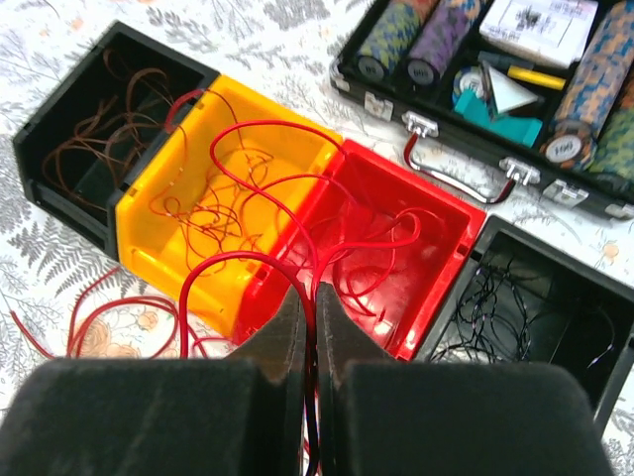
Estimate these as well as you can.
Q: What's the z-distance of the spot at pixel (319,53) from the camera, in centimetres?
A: 41.5
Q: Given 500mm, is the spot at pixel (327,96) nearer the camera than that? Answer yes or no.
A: Yes
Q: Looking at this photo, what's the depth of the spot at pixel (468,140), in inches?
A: 13.5
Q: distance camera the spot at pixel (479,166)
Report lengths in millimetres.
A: 367
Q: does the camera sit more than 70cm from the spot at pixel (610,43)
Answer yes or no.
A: No
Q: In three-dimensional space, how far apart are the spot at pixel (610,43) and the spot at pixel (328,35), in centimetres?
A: 26.6
